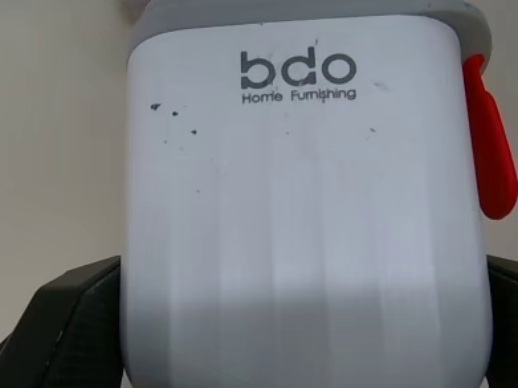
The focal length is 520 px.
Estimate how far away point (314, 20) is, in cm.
8.9
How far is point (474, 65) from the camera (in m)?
0.10
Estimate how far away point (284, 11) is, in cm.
9.0
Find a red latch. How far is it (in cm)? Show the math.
Location: (490, 150)
Edges: (479, 54), (502, 218)
Span in the image = sqrt((502 - 479)^2 + (218 - 54)^2) = 166 px
Actual span: about 3.1 cm
Depth = focal length * actual span / span in the image = 520 * 3.1 / 166 = 9.7 cm
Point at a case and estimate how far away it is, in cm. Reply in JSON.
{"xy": [305, 216], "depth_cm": 8.1}
